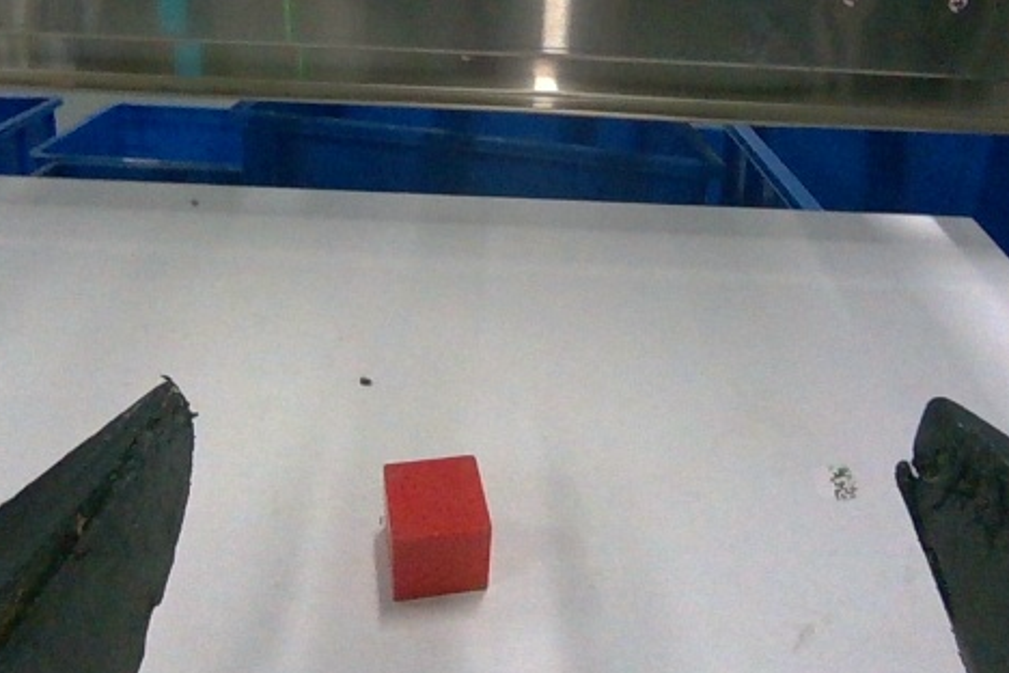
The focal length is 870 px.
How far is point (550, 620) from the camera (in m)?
0.305
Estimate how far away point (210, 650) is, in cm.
28.9
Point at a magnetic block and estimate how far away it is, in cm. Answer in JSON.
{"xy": [436, 527], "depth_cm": 29.9}
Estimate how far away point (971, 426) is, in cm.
9.3
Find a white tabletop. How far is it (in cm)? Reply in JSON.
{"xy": [628, 313], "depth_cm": 47.1}
